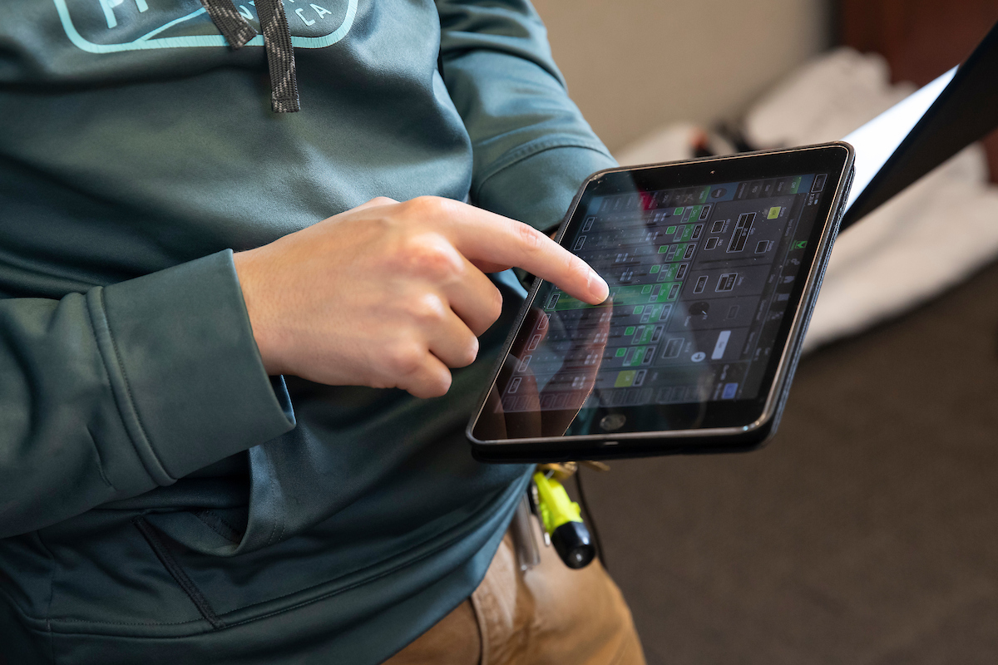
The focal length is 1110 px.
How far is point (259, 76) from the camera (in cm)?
54.8
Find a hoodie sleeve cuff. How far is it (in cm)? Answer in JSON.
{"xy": [188, 366], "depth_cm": 48.4}
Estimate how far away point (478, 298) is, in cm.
49.4
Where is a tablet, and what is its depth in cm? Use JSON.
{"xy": [670, 310], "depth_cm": 53.0}
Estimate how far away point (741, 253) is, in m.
0.54
